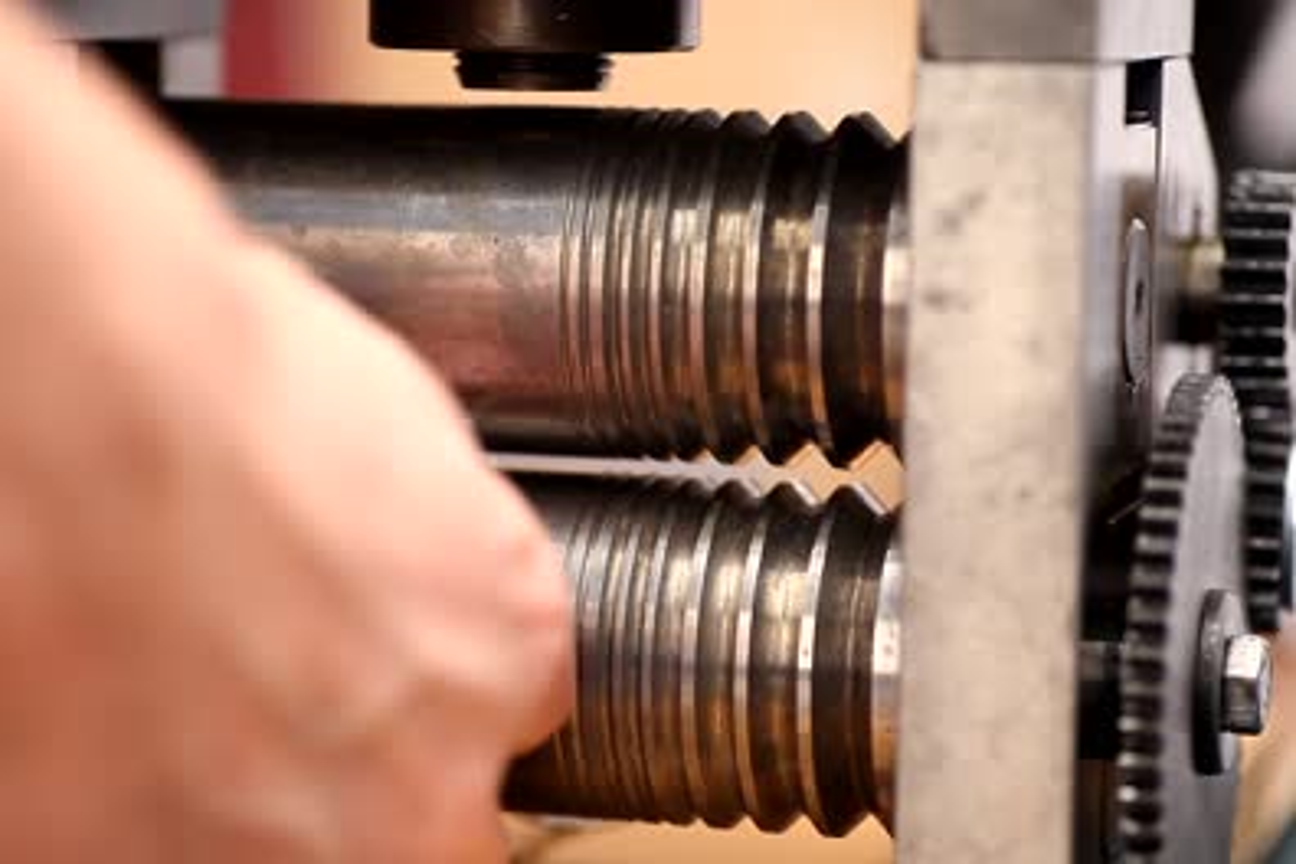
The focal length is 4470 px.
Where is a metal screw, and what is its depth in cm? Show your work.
Pixel: (1245, 685)
Edges: (1242, 734), (1248, 636)
Apparent size = sqrt((1248 - 1242)^2 + (734 - 636)^2) = 98 px
Real size: about 1.4 cm
Distance = focal length * real size / apparent size = 4470 * 1.4 / 98 = 63.9 cm
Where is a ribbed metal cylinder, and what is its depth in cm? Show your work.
Pixel: (603, 263)
Edges: (171, 119), (898, 328)
Apparent size = sqrt((898 - 171)^2 + (328 - 119)^2) = 756 px
Real size: about 11.1 cm
Distance = focal length * real size / apparent size = 4470 * 11.1 / 756 = 65.6 cm
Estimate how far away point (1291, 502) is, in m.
0.70
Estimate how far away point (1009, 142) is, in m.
0.59
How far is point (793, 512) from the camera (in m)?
0.66
